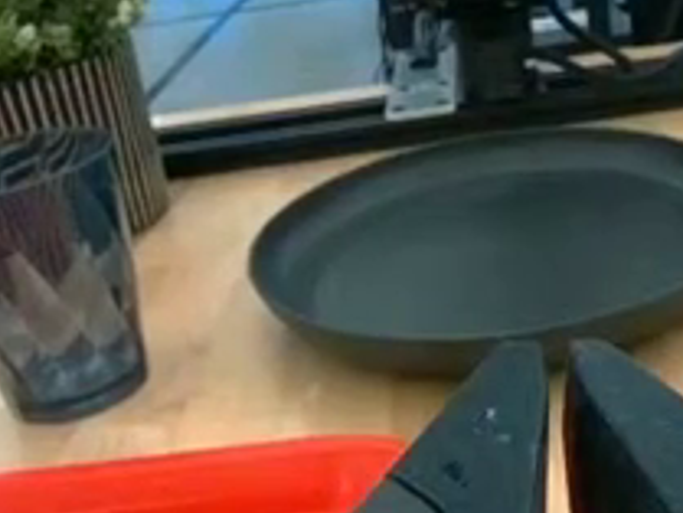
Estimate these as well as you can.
I'm checking: the plate seen at (504, 236) further than 40 inches from the camera?
A. Yes
B. No
B
What's the camera's distance to pixel (632, 214)?
A. 21.6 inches
B. 10.8 inches
A
Need the closer of pixel (86, 24) and pixel (86, 436) to the camera.
A. pixel (86, 436)
B. pixel (86, 24)
A
Can you tell how far pixel (593, 338) is from the camera?
A. 26.3 inches
B. 41.6 inches
C. 16.6 inches
D. 65.9 inches
C
Estimate the distance between the camera and pixel (40, 236).
A. 31.2 inches
B. 17.8 inches
B
Tell me the distance from the viewpoint to pixel (622, 367).
A. 11.0 inches
B. 2.2 inches
C. 6.5 inches
D. 3.8 inches
D
How far away from the viewer does pixel (8, 328) sit?
A. 18.4 inches
B. 12.2 inches
A
